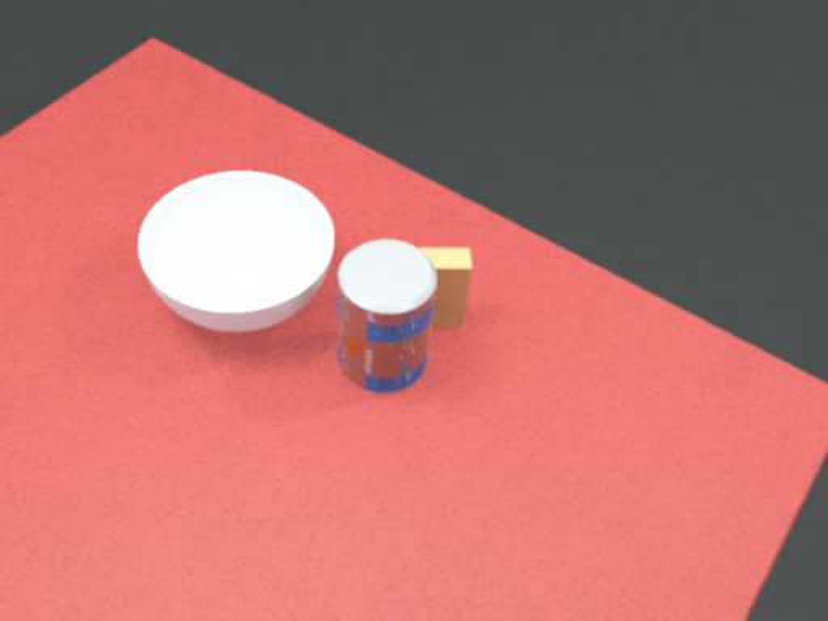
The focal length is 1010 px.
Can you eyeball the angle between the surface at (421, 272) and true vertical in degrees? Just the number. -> 89
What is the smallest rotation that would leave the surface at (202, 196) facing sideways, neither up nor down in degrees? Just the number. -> 11
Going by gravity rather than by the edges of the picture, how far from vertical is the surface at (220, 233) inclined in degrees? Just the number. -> 40
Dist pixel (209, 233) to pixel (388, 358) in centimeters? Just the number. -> 22
